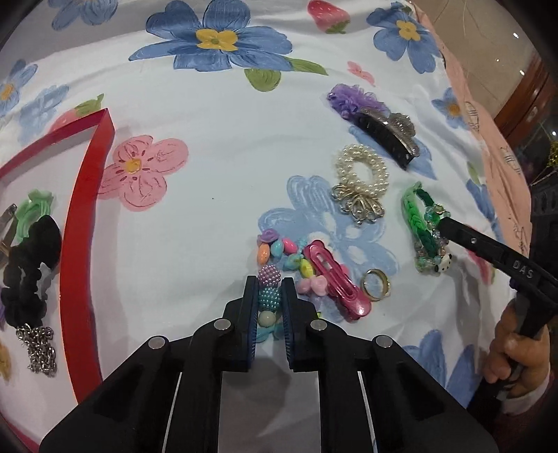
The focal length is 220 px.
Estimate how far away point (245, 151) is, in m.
0.167
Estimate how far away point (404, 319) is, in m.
0.127
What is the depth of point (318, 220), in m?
0.153
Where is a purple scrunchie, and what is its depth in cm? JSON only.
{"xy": [355, 101], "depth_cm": 22.8}
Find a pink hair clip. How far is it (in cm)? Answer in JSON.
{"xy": [334, 278], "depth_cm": 13.0}
